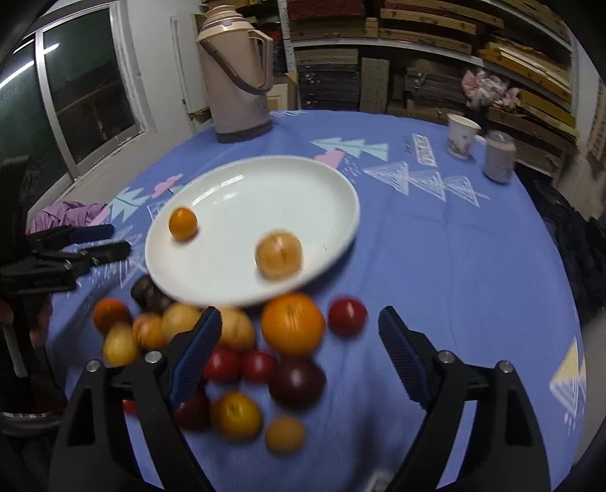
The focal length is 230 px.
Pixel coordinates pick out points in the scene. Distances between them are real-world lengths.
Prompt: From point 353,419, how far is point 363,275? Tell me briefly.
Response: Straight-line distance, point 353,419 to point 363,275: 13.3 cm.

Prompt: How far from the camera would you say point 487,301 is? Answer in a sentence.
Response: The distance between the lens and point 487,301 is 17.4 cm.

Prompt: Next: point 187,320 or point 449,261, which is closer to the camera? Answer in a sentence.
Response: Looking at point 187,320 and point 449,261, the camera sits closer to point 187,320.

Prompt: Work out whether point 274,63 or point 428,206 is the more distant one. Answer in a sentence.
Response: Of the pair point 274,63 and point 428,206, the one farther out is point 274,63.

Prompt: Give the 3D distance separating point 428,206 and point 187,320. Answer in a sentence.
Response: The distance of point 428,206 from point 187,320 is about 31.1 cm.

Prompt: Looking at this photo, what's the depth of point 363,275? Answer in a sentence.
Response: The depth of point 363,275 is 21.9 cm.

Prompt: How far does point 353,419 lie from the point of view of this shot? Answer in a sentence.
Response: From the lens, point 353,419 is about 13.1 cm away.

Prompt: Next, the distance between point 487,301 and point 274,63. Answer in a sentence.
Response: From point 487,301 to point 274,63 it is 166.0 cm.

